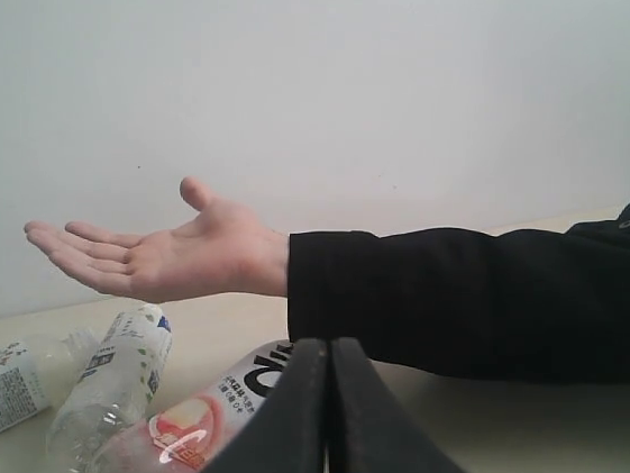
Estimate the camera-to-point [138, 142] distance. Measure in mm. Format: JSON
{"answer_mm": 614}
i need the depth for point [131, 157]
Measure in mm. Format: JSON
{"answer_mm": 621}
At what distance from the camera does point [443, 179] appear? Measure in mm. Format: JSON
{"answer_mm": 661}
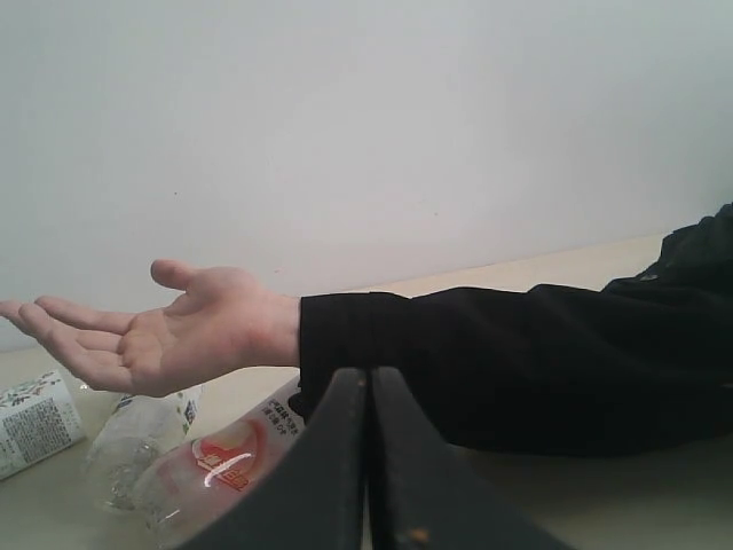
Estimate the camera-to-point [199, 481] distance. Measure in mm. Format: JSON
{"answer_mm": 329}
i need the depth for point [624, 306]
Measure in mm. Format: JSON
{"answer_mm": 298}
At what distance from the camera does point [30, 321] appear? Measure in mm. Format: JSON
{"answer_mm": 324}
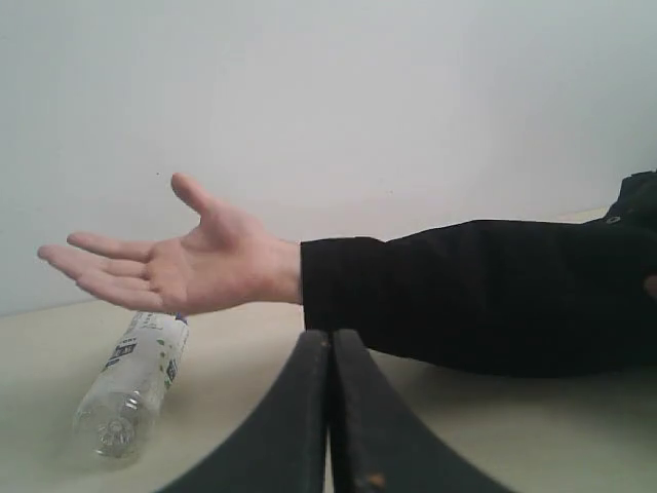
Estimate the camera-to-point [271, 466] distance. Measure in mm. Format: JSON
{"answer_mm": 66}
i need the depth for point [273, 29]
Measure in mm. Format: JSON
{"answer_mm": 566}
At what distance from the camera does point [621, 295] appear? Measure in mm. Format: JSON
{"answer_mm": 322}
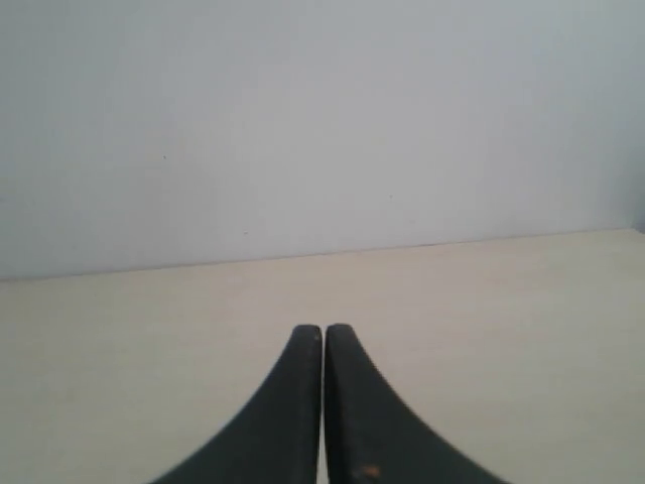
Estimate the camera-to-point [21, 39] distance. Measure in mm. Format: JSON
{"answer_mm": 562}
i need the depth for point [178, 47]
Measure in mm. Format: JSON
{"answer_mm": 571}
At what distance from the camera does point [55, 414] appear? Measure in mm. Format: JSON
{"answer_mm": 432}
